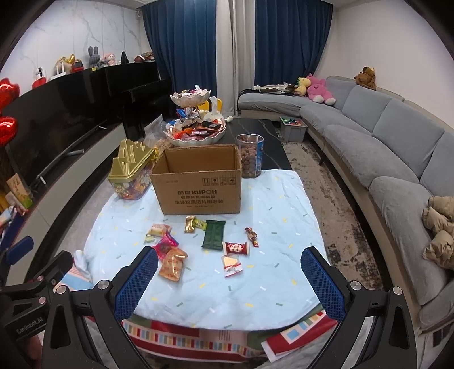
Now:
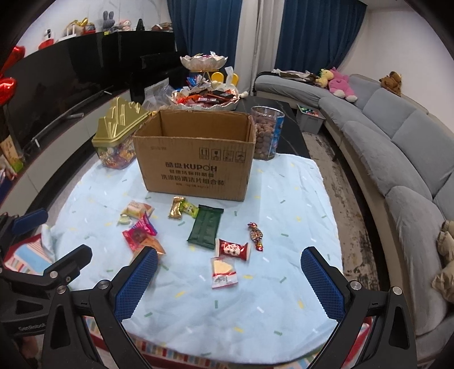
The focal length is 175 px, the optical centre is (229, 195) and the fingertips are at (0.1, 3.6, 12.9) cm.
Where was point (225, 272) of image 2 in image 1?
[233, 264]
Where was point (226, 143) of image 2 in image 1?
[220, 173]
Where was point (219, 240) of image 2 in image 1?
[225, 243]
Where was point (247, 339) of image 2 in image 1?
[257, 311]
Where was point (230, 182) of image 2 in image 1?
[227, 200]
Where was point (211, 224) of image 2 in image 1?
[218, 233]
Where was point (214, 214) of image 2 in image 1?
[219, 225]
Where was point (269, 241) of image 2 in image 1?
[263, 238]
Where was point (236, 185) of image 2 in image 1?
[232, 201]
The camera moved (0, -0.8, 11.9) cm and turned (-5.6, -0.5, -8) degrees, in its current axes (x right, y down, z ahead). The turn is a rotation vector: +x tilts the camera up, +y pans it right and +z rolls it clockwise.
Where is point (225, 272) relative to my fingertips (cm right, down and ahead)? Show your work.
Match in image 1: (233, 264)
Lens distortion: small
With the camera's turn undone = (233, 264) rotated by (5.6, 0.5, 8) degrees = (226, 245)
Disparity in y = 245 − 272 = -27 px
Pixels from centre = 245 − 195 = 50 px
Depth = (focal length × move down − pixels from centre × move ahead) / disparity = (175 × (-0.8) − 50 × 11.9) / (-27) = (-140 − 595) / (-27) = -735 / (-27) = 27.2 cm
Right of the camera ≈ -0.6 cm
Down from the camera ≈ 12.7 cm
From the fingertips = (right, down, depth) − fingertips = (-0.6, 12.7, 27.2) − (0.1, 3.6, 12.9) = (-0.7, 9.1, 14.3) cm
Is that point where the fingertips would close? no
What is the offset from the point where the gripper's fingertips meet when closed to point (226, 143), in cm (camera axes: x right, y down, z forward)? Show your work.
Match in image 1: (220, 173)
Lens distortion: too large to triangulate
Depth ≈ 28.2 cm
Right of the camera ≈ -0.6 cm
Down from the camera ≈ -8.6 cm
From the fingertips = (right, down, depth) − fingertips = (-0.6, -8.6, 28.2) − (0.1, 3.6, 12.9) = (-0.7, -12.2, 15.3) cm
Is that point where the fingertips would close? no
